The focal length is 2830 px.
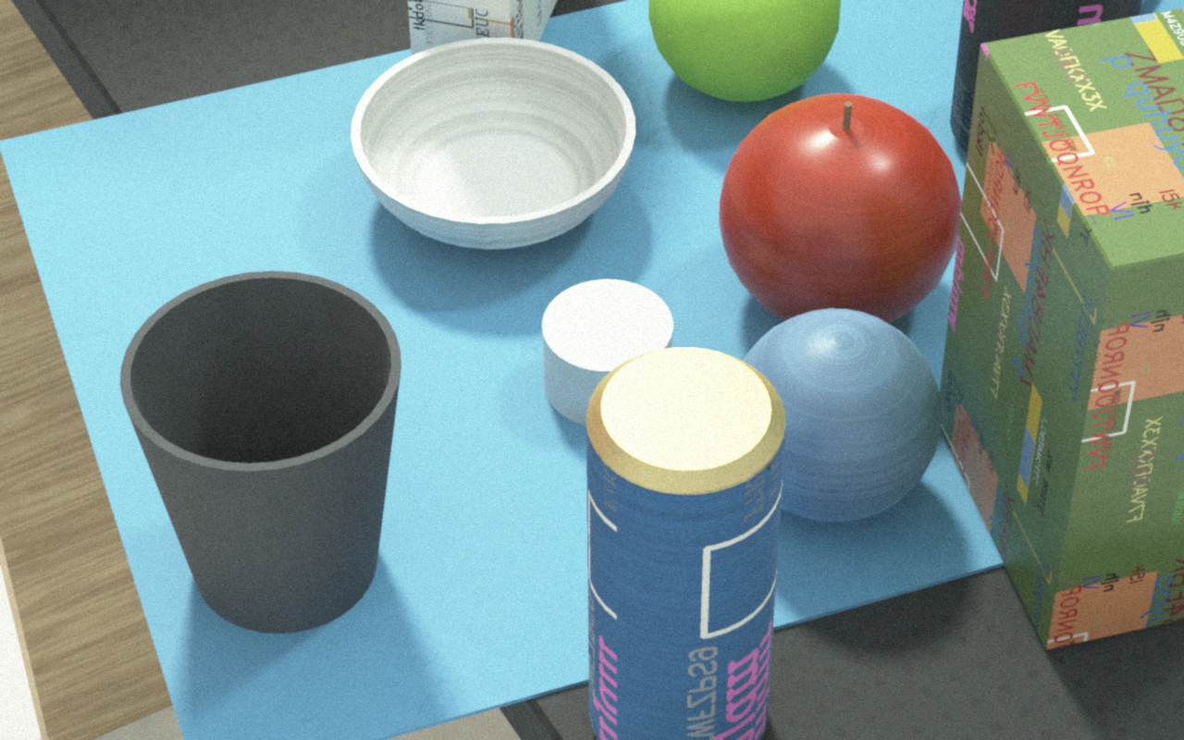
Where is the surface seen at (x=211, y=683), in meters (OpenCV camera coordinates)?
(-0.115, 0.095, 0.854)

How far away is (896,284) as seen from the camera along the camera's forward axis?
917 millimetres

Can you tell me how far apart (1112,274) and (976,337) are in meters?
0.12

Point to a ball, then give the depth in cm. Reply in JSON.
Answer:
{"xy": [849, 412], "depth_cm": 85.1}

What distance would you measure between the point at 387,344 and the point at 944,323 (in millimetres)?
221

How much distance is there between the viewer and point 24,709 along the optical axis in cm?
180.7

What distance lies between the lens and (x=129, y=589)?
1.72 meters

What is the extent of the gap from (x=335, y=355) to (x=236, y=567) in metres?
0.07

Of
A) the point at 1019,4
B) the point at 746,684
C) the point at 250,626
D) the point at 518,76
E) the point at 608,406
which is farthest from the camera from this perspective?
the point at 518,76

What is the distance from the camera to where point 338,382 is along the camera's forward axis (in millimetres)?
868

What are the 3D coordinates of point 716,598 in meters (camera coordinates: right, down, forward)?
(0.034, 0.062, 0.765)

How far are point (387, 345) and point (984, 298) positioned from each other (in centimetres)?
18.1

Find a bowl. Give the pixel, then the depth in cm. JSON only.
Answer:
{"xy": [493, 141], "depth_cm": 102.2}

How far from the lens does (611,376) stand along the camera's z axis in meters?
0.76

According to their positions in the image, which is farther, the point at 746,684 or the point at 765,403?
the point at 746,684

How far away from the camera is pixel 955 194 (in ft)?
3.05

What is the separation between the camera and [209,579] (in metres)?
0.85

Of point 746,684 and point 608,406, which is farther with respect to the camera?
point 746,684

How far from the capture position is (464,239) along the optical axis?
0.96 metres
